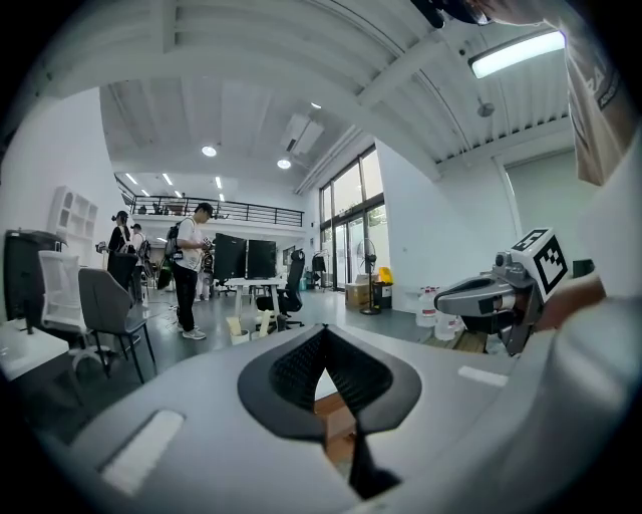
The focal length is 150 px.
Question: Along the viewing direction, how far away is pixel (398, 222)?
Answer: 2.83m

Question: Measure the straight-line distance from pixel (201, 162) to pixel (387, 212).
Answer: 6.59m

Question: Estimate how far pixel (439, 164) lies from pixel (398, 222) in the physical scene.
Answer: 1.33m

Question: What depth does the camera see pixel (403, 198) at?
Answer: 2.72m

Question: Now find how far pixel (385, 246) is from pixel (403, 198).
Answer: 1.20m

Question: Depth to pixel (201, 162), please.
Answer: 4.26m

